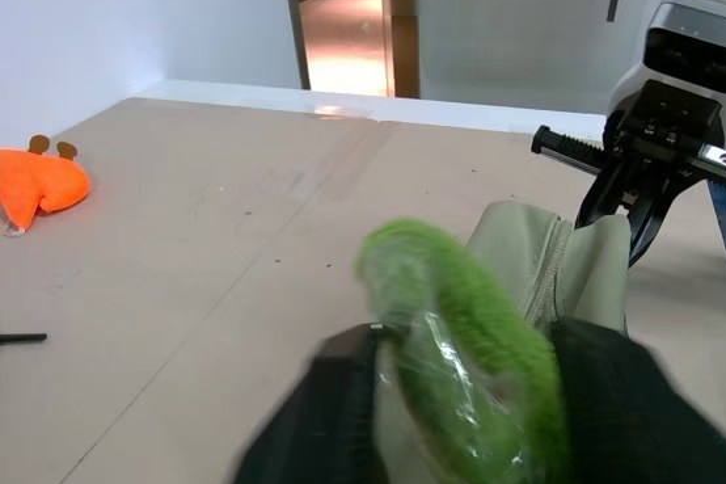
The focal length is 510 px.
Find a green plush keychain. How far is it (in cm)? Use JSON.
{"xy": [476, 369], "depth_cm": 9.9}
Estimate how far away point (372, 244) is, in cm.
11.6
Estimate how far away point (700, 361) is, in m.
0.337
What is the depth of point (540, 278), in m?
0.172
